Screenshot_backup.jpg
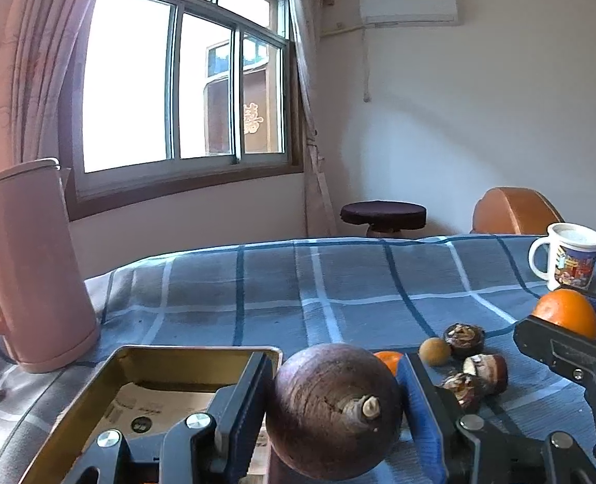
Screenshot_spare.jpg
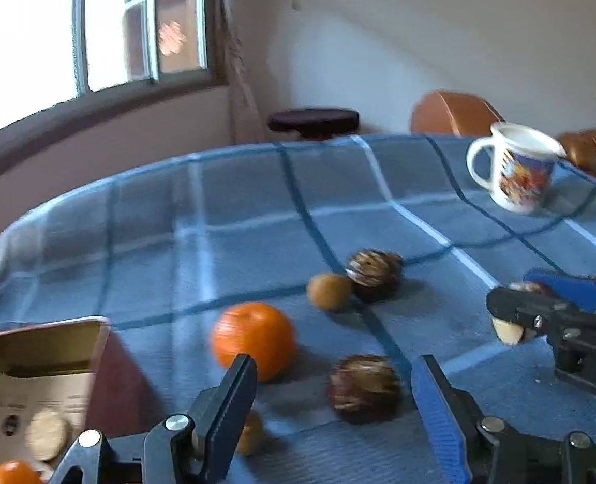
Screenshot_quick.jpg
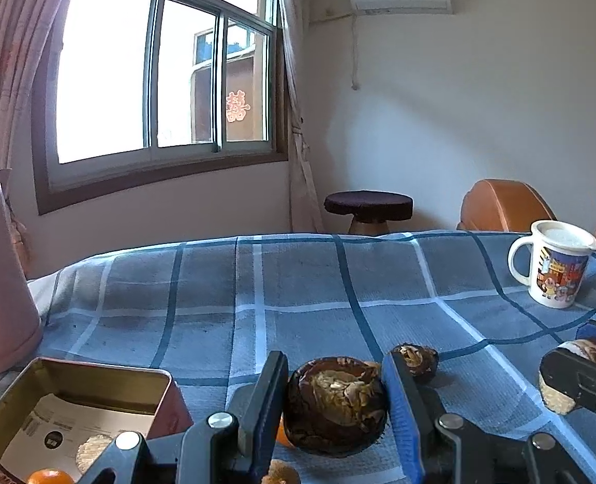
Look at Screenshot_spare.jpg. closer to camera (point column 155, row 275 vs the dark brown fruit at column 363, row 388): the dark brown fruit at column 363, row 388
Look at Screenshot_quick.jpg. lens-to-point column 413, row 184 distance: 240 centimetres
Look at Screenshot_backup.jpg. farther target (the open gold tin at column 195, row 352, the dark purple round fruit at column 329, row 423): the open gold tin
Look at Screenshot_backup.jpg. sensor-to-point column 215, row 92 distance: 171 centimetres
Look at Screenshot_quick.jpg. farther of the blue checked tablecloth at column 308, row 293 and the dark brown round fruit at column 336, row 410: the blue checked tablecloth
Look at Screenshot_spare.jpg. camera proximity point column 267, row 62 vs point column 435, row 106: point column 435, row 106
